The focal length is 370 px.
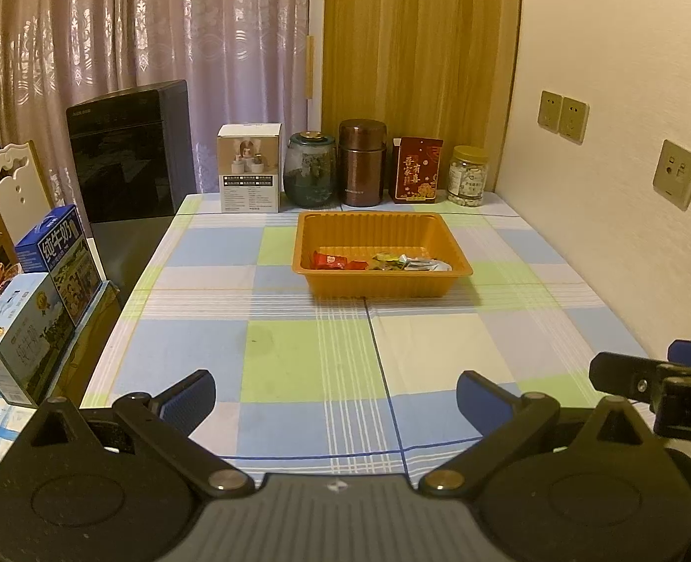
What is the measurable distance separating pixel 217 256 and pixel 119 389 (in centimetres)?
32.7

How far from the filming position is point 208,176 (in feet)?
5.591

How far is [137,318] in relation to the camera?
0.503m

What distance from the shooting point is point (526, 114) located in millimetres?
800

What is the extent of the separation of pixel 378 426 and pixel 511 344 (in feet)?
0.810

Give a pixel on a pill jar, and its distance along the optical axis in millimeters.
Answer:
[468, 175], 863 millimeters

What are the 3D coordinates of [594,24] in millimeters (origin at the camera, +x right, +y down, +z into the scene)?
(506, -515, 479)

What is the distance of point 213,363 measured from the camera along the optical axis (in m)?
0.451

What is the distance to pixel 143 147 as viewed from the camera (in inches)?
33.62

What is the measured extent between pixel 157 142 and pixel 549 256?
3.319 ft

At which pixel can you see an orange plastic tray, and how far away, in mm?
(380, 228), 701 mm

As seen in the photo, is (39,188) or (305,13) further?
(305,13)

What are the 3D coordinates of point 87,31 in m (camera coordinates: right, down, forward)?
(-1.201, -1.181, 1.113)

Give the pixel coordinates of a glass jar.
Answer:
(310, 171)

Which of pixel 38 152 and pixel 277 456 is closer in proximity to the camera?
pixel 277 456

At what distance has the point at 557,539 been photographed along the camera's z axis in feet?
0.130

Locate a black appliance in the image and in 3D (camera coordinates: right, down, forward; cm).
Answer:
(131, 153), at (-58.9, -35.3, 85.8)

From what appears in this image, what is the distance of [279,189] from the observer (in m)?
0.801

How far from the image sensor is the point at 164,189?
0.937m

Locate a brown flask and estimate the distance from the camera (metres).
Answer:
(362, 163), 0.815 metres

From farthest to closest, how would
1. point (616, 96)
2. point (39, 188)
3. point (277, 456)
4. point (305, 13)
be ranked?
point (305, 13) → point (39, 188) → point (616, 96) → point (277, 456)

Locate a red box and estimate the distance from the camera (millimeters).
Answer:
(417, 169), 843 millimeters

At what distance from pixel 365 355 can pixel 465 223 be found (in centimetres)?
48.3
